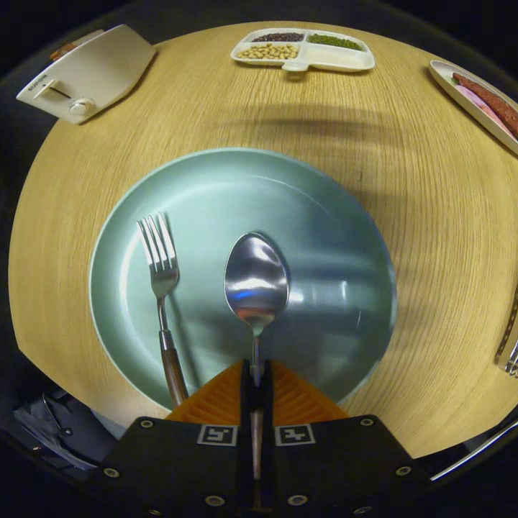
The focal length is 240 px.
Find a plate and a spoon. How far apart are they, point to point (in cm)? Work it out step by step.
Plate: at (231, 191), depth ≈ 15.6 cm
Spoon: at (256, 288), depth ≈ 14.8 cm
Gap in the image plane ≈ 7.8 cm
Depth gap = 15.6 - 14.8 = 0.8 cm
Distance = sqrt(gap in the image plane^2 + depth gap^2) = sqrt(7.8^2 + 0.8^2) = 7.8 cm
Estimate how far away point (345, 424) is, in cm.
6.3
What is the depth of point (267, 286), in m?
0.148
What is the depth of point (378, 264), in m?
0.122
